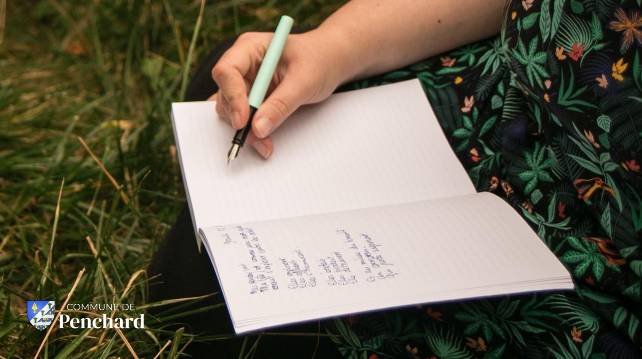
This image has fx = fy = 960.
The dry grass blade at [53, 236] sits 0.716 m from the camera.
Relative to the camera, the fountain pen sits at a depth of 0.670 m.
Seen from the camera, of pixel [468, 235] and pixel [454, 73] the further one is pixel [454, 73].
